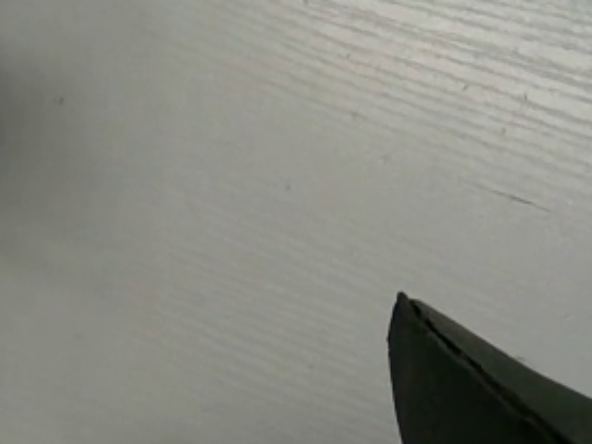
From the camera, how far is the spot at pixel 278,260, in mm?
It's about 300 mm away.
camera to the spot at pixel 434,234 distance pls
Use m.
That's 0.289 m.
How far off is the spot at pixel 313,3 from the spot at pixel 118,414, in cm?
It's about 16.5 cm.
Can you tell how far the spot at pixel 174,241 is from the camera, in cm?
Its depth is about 30.9 cm.
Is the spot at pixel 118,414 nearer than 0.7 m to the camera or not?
yep
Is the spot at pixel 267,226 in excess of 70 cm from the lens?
nope
